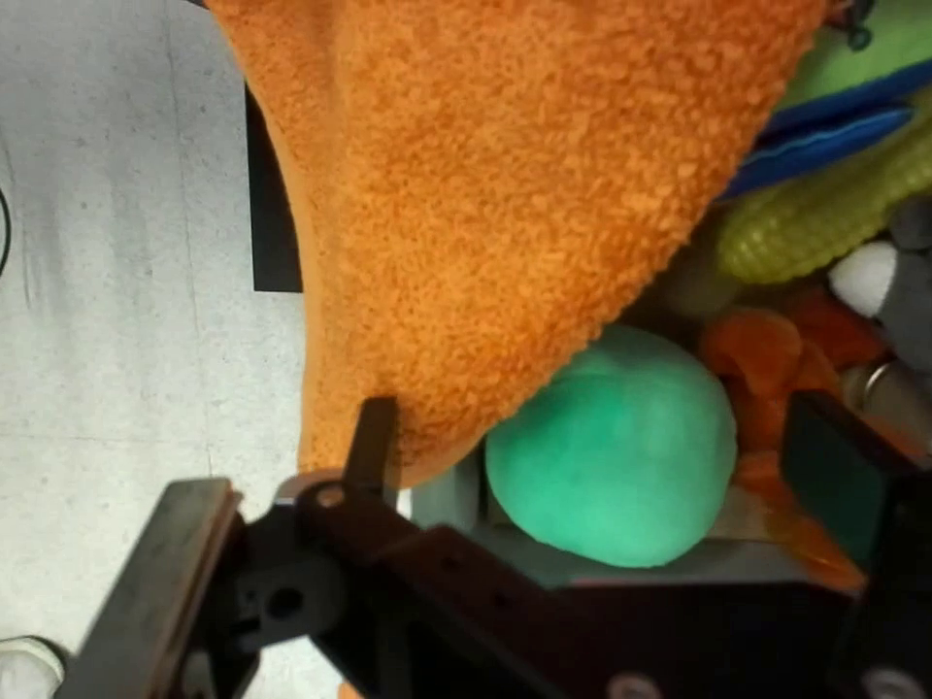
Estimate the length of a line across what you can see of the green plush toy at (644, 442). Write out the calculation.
True size ≈ 6.5 cm
Edge pixels: (534, 539), (716, 379)
Size in the image = √((716 − 534)² + (539 − 379)²) = 242 px
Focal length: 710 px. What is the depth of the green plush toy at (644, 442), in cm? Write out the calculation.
Distance from the camera = focal length × true size / size in the image = 710 × 6.5 / 242 = 19.1 cm
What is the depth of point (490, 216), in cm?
13.9
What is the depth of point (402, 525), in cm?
10.5
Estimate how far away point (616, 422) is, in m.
0.17
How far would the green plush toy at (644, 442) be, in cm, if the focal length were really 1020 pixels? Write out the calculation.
Distance from the camera = focal length × true size / size in the image = 1020 × 6.5 / 242 = 27.4 cm
